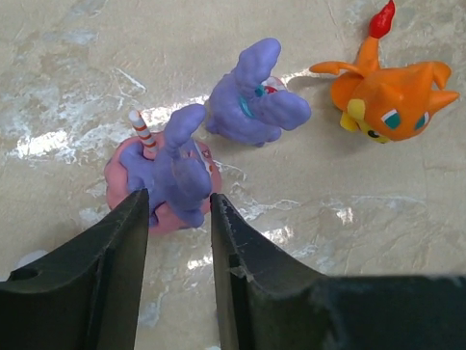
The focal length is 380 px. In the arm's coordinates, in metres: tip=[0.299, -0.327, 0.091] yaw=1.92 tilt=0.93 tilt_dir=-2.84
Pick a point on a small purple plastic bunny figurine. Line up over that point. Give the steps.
Small purple plastic bunny figurine: at (252, 105)
Where the gripper would land: (177, 200)
Offset right in the picture ~ 0.031 m
Offset up in the picture ~ 0.041 m
Picture right, in the arm's axes = (cos(yaw), sin(yaw)) = (cos(1.92), sin(1.92)) = (-0.342, 0.940)
Picture up, in the arm's axes = (-sin(yaw), cos(yaw)) = (-0.940, -0.342)
Move = offset right * picture right + offset up * picture up = 0.031 * (-0.342, 0.940) + 0.041 * (-0.940, -0.342) = (-0.049, 0.015) m
Target = tip + move = (0.299, -0.327) + (-0.049, 0.015) = (0.250, -0.312) m
Length of the move = sqrt((-0.049)**2 + 0.015**2) = 0.051 m
Lined up already (within 0.02 m)? 0.051 >= 0.02, so no
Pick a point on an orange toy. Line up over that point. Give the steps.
Orange toy: at (389, 104)
Where the gripper would land: (177, 200)
Offset right in the picture ~ 0.099 m
Offset up in the picture ~ 0.045 m
Picture right, in the arm's axes = (cos(yaw), sin(yaw)) = (cos(1.92), sin(1.92)) = (-0.342, 0.940)
Picture up, in the arm's axes = (-sin(yaw), cos(yaw)) = (-0.940, -0.342)
Move = offset right * picture right + offset up * picture up = 0.099 * (-0.342, 0.940) + 0.045 * (-0.940, -0.342) = (-0.076, 0.078) m
Target = tip + move = (0.299, -0.327) + (-0.076, 0.078) = (0.223, -0.249) m
Length of the move = sqrt((-0.076)**2 + 0.078**2) = 0.109 m
Lined up already (within 0.02 m)? 0.109 >= 0.02, so no
